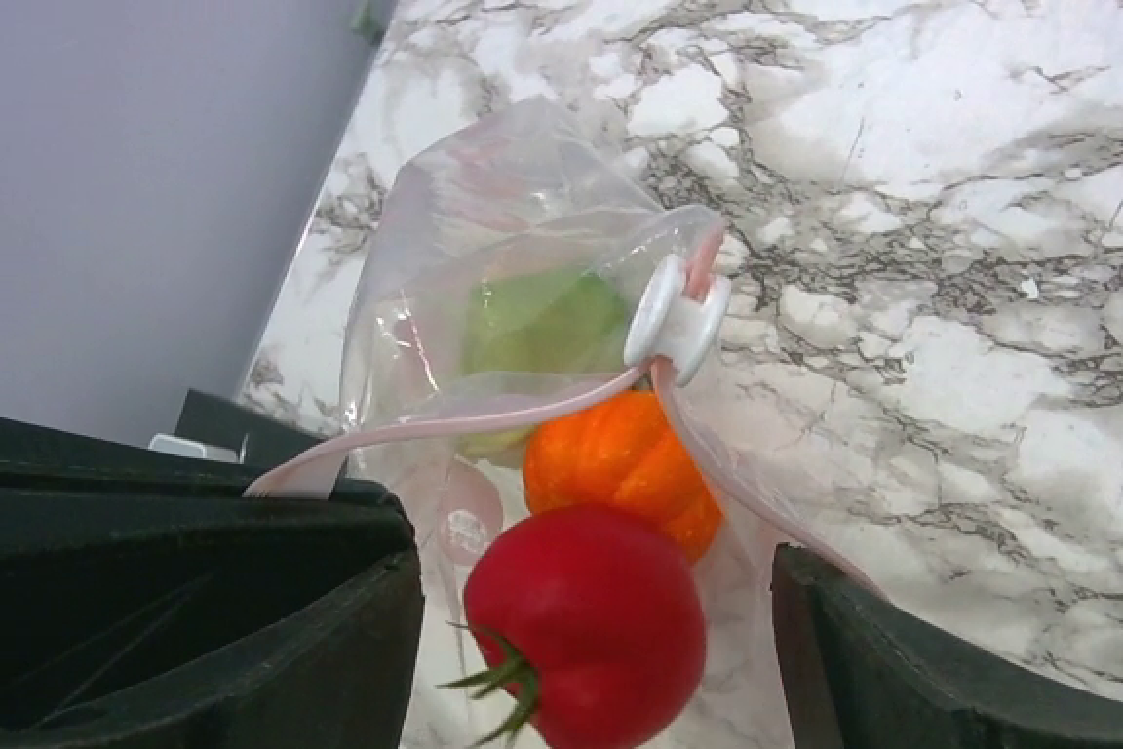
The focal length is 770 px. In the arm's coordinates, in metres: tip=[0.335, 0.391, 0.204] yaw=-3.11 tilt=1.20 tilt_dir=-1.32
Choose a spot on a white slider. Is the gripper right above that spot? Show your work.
White slider: at (673, 326)
Going straight down, the gripper lands at: (852, 625)
Error right in the image: about 0.017 m, ignoring height (the point only appears left of the landing spot because of the viewpoint)
Error up in the image: about 0.049 m
Image right, in the arm's axes = (cos(yaw), sin(yaw)) = (cos(-3.11), sin(-3.11)) = (-1.000, -0.032)
Image up, in the arm's axes = (-sin(yaw), cos(yaw)) = (0.032, -1.000)
Move = error right * image right + error up * image up = 0.017 * (-1.000, -0.032) + 0.049 * (0.032, -1.000) = (-0.015, -0.050) m
Target = tip + move = (0.335, 0.391) + (-0.015, -0.050) = (0.320, 0.341) m
Distance to move = sqrt((-0.015)^2 + (-0.050)^2) = 0.052 m
Lined up (within 0.02 m)? 0.052 >= 0.02, so no
